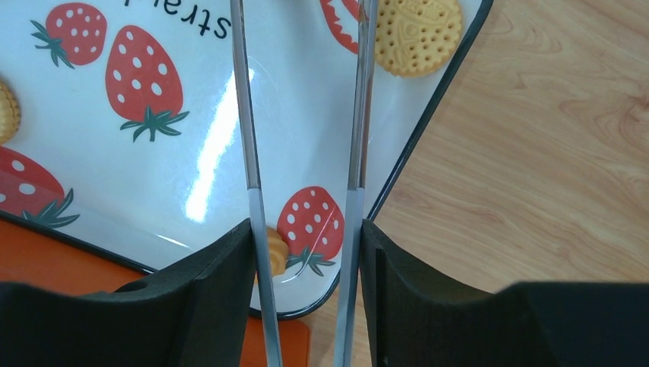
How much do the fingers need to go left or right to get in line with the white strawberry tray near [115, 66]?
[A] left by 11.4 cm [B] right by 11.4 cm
A

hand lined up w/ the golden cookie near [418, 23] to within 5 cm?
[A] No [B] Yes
A

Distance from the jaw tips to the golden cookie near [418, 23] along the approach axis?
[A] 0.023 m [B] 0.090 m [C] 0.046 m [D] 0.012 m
B

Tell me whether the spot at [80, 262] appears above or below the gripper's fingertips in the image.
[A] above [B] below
B

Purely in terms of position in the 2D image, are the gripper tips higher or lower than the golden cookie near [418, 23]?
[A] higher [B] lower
B

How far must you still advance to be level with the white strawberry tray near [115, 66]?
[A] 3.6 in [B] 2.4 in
A

